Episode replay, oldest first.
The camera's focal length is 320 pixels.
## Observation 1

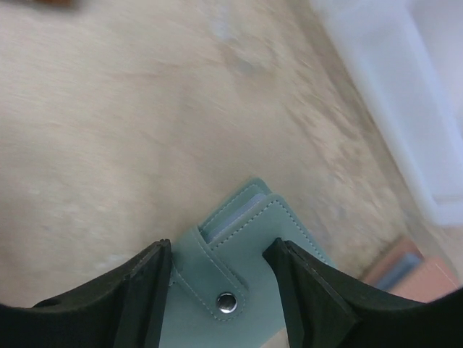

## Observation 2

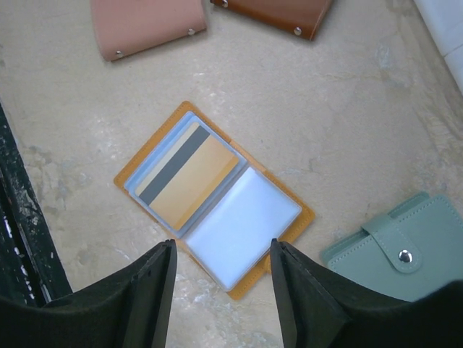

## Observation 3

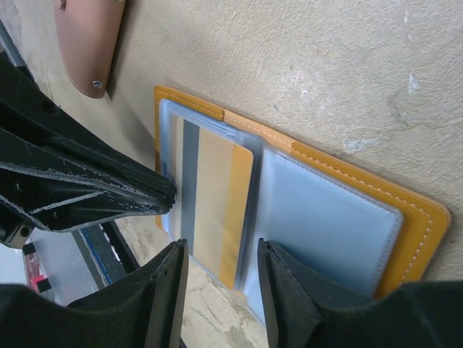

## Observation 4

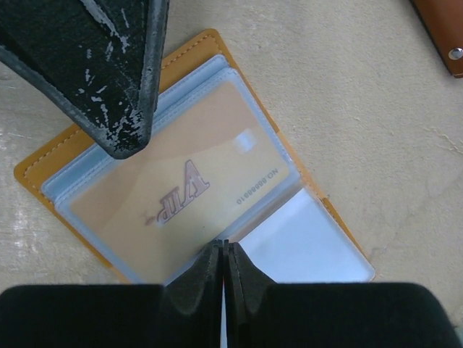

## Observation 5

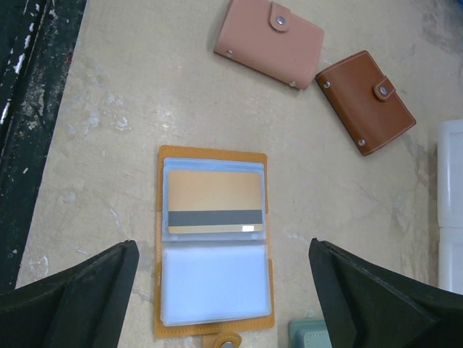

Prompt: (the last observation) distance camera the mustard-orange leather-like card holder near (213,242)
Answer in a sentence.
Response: Looking through the camera, the mustard-orange leather-like card holder near (213,242) is about 27.3 centimeters away.

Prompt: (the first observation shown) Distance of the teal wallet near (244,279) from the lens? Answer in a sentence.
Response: The teal wallet near (244,279) is at a depth of 14.7 centimeters.

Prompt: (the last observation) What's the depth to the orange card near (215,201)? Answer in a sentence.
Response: The camera is separated from the orange card near (215,201) by 28.0 centimeters.

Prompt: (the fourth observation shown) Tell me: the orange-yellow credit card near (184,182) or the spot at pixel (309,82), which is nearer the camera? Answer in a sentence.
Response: Looking at the orange-yellow credit card near (184,182) and the spot at pixel (309,82), what sits nearer the lens is the orange-yellow credit card near (184,182).

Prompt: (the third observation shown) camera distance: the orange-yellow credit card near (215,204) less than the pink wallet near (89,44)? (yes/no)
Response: Yes

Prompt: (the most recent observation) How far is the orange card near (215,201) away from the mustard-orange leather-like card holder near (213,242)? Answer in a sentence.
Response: Going straight from the orange card near (215,201) to the mustard-orange leather-like card holder near (213,242) covers 3.7 centimeters.

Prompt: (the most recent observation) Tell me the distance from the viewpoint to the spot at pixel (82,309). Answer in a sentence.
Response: The camera is separated from the spot at pixel (82,309) by 9.0 centimeters.

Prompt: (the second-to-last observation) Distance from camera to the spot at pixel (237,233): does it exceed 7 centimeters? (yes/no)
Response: Yes

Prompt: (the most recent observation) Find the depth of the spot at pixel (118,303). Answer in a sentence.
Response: The spot at pixel (118,303) has a depth from the camera of 11.9 centimeters.

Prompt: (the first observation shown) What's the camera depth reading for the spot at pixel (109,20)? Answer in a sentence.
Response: The spot at pixel (109,20) has a depth from the camera of 13.9 centimeters.

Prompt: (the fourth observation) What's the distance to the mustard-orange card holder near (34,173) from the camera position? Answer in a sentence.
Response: The depth of the mustard-orange card holder near (34,173) is 12.9 centimeters.

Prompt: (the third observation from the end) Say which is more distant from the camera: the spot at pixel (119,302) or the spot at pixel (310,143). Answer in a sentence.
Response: Between the spot at pixel (119,302) and the spot at pixel (310,143), the greater distance from the camera belongs to the spot at pixel (310,143).

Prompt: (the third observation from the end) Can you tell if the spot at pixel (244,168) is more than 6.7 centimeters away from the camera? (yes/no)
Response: Yes

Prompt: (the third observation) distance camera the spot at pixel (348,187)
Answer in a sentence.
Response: The spot at pixel (348,187) lies at roughly 11.2 centimeters from the camera.

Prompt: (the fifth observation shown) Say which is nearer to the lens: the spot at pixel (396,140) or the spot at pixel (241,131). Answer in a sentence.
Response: The nearer to the camera, of the spot at pixel (396,140) and the spot at pixel (241,131), is the spot at pixel (241,131).

